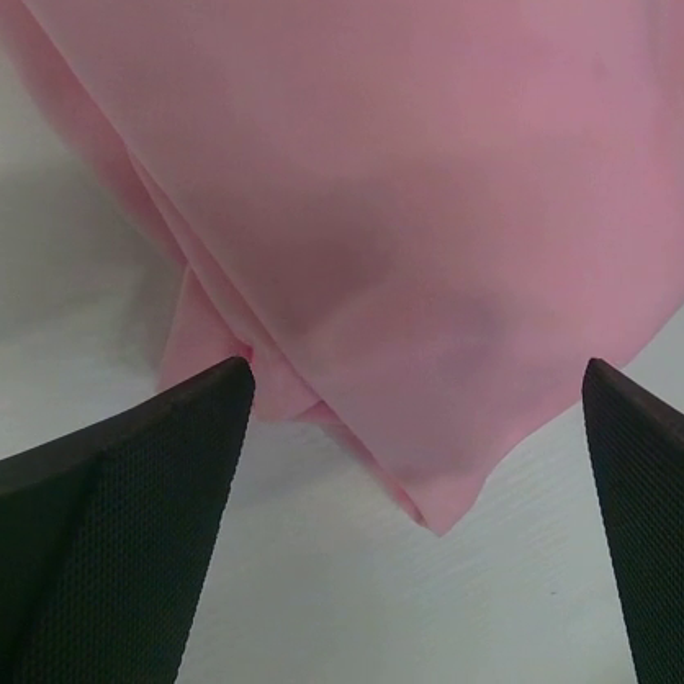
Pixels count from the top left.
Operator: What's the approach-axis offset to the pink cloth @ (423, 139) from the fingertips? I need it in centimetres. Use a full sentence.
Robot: Along the gripper's pointing direction, the pink cloth @ (423, 139) lies ahead of the fingertips by 6.0 centimetres.
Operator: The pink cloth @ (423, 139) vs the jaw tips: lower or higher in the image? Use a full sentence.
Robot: The pink cloth @ (423, 139) is higher in the image.
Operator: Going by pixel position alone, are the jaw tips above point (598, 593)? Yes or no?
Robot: Yes.
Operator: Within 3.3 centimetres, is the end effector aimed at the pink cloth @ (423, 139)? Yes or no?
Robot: Yes
